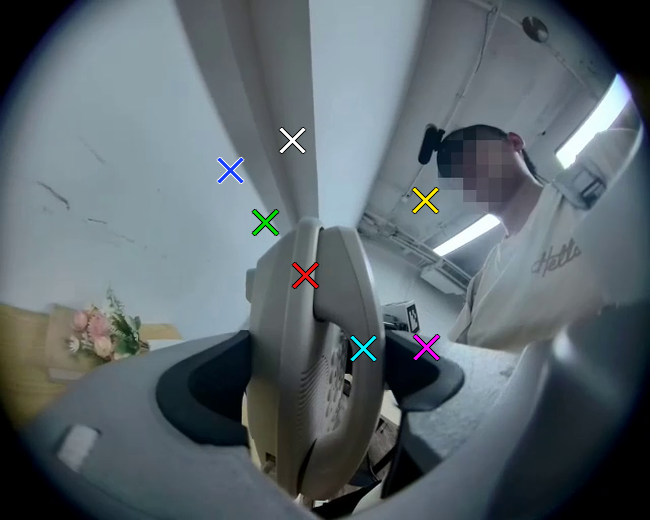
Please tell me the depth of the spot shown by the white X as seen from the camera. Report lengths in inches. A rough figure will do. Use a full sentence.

The spot shown by the white X lies at roughly 16 inches from the camera.

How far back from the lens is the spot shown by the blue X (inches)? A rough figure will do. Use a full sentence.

The camera depth at the spot shown by the blue X is 15 inches.

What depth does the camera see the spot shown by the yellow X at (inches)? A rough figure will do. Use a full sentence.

In camera coordinates, the spot shown by the yellow X has a depth of 80 inches.

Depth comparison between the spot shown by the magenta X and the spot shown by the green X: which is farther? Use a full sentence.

From the camera's viewpoint, the farther of the spot shown by the magenta X and the spot shown by the green X is the spot shown by the green X.

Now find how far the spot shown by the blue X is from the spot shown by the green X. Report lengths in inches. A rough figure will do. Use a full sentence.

The segment joining the spot shown by the green X and the spot shown by the blue X has a length of 12 inches.

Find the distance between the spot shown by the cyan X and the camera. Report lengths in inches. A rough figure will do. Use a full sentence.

The camera's distance to the spot shown by the cyan X comes out to 2 inches.

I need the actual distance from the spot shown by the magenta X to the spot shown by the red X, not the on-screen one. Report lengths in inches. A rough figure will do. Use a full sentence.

As the crow flies, the spot shown by the magenta X to the spot shown by the red X is 2 inches.

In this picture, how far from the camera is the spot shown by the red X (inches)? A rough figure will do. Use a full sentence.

The range from the camera to the spot shown by the red X is 2 inches.

